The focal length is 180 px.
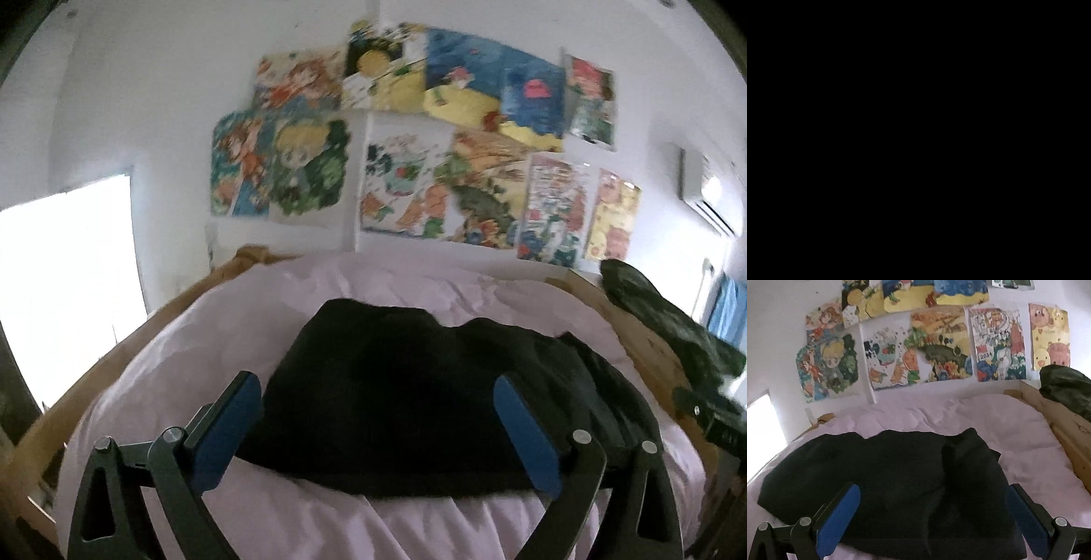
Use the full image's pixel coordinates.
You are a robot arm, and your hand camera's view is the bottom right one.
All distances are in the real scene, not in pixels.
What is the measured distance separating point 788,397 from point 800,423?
0.224 meters

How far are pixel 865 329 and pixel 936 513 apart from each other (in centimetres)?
88.5

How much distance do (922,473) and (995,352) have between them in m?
0.726

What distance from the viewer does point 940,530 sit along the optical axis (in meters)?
0.161

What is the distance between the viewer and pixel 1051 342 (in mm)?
636

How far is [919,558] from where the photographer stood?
0.475ft

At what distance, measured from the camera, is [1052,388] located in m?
0.450

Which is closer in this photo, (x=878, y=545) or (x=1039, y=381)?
(x=878, y=545)

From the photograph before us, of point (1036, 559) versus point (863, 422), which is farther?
point (863, 422)

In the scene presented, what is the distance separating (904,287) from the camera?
2.183ft

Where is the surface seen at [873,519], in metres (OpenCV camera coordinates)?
(-0.056, 0.115, 0.177)

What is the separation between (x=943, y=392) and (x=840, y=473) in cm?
69.2

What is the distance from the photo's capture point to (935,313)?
2.320 ft

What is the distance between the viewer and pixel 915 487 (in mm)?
216

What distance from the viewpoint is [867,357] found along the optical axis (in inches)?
32.95

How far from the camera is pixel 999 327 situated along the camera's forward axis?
67.9 centimetres

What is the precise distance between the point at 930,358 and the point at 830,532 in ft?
2.683

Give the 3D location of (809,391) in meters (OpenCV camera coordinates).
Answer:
(-0.722, -0.199, 0.971)

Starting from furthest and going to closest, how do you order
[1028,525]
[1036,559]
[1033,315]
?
[1033,315] → [1036,559] → [1028,525]

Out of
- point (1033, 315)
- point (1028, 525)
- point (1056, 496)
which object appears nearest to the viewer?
point (1028, 525)

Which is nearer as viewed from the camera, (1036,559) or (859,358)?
(1036,559)

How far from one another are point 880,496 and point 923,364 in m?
0.719

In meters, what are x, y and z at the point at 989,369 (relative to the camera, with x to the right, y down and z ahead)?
(0.334, -0.247, 0.767)
